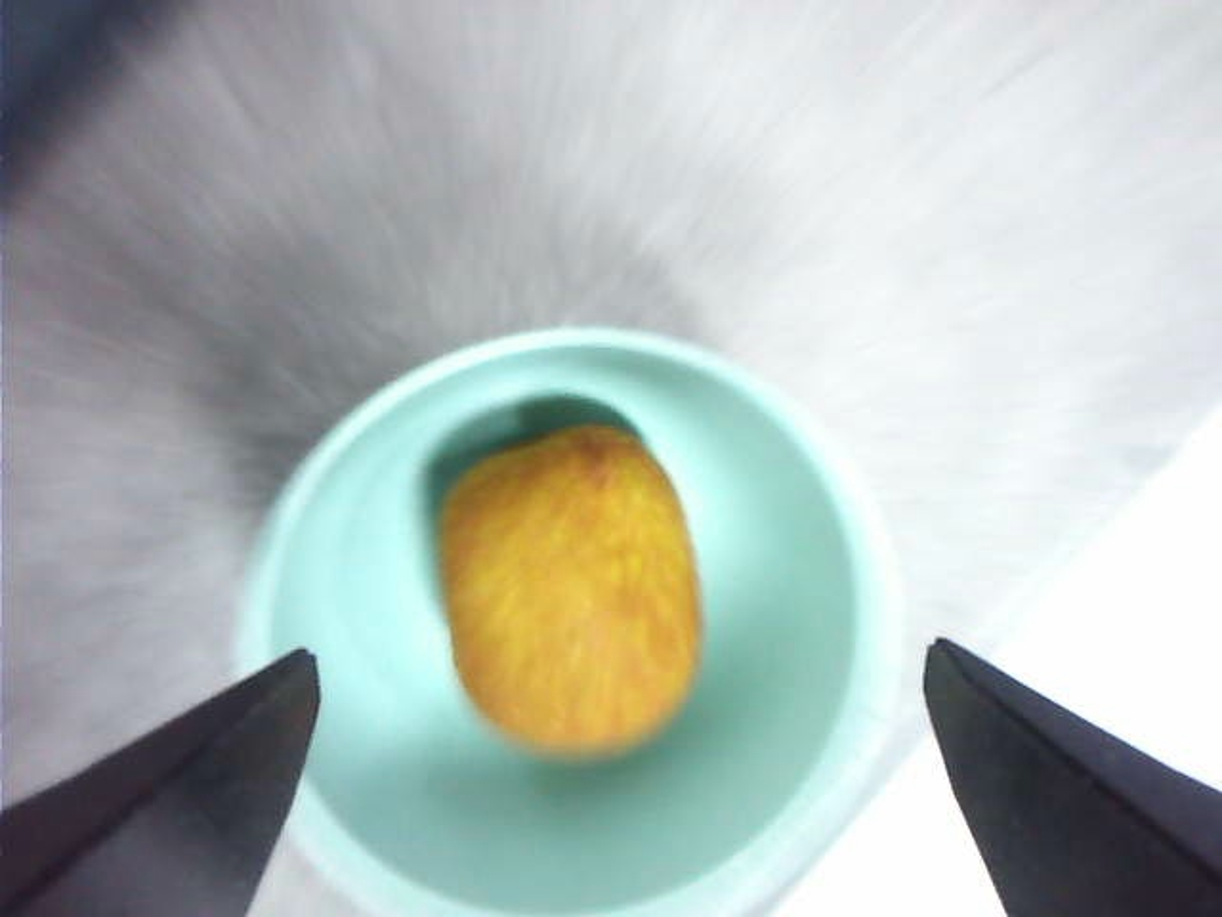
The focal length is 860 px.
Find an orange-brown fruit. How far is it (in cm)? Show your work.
Position in the image: (571, 583)
Edge pixels: (547, 436), (596, 753)
Span in pixels = sqrt((596 - 547)**2 + (753 - 436)**2) = 321 px
Actual span ~ 6.6 cm
Distance from the camera = focal length * actual span / span in pixels = 860 * 6.6 / 321 = 17.7 cm
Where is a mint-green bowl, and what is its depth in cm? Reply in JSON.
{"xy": [802, 572], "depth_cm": 18.3}
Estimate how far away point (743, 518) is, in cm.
20.1
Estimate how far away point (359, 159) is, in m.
0.191
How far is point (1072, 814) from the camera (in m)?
0.088
